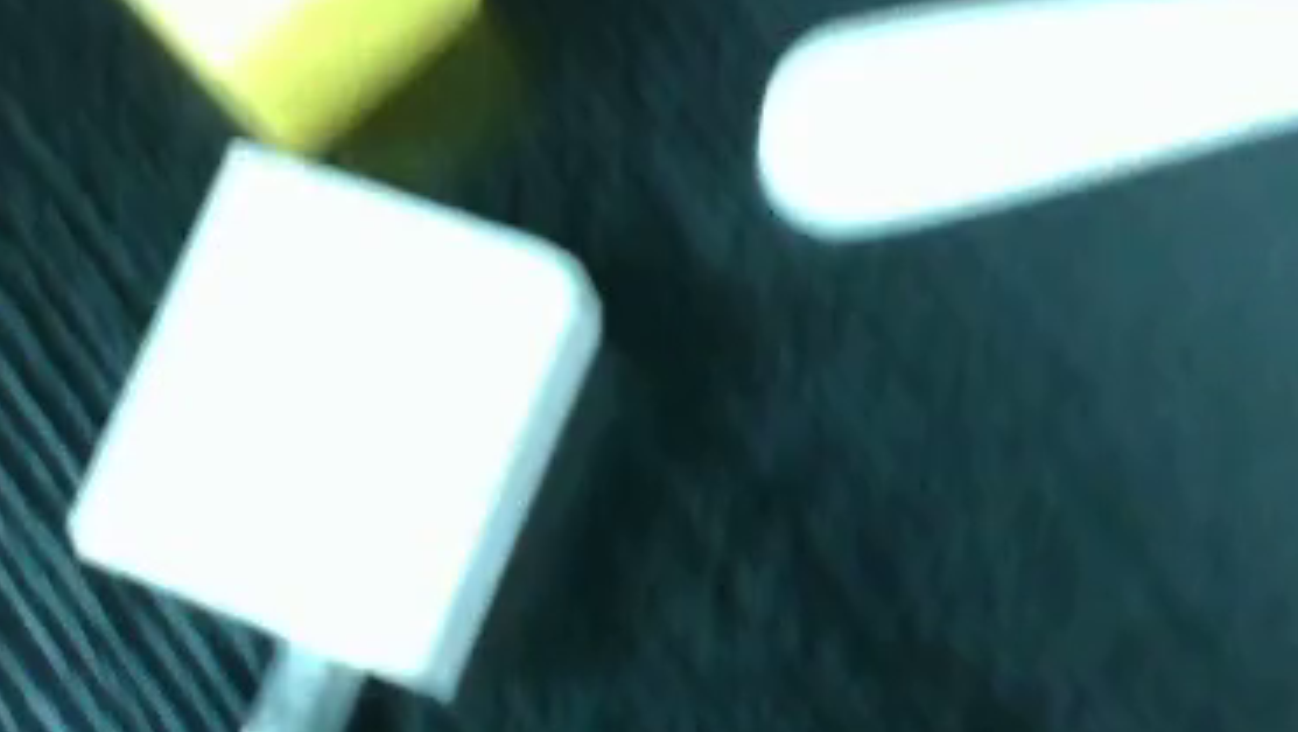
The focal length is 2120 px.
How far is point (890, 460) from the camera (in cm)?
25.1
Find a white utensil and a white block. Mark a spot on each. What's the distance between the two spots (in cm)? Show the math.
White utensil: pixel (956, 110), depth ~ 25.9 cm
White block: pixel (327, 443), depth ~ 24.2 cm
Difference in the image plane ~ 8.6 cm
Depth difference = 25.9 - 24.2 = 1.7 cm
Straight-line distance = sqrt(difference in the image plane**2 + depth difference**2) = sqrt(8.6**2 + 1.7**2) = 8.8 cm
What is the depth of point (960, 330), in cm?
25.3
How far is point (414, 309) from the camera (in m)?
0.244
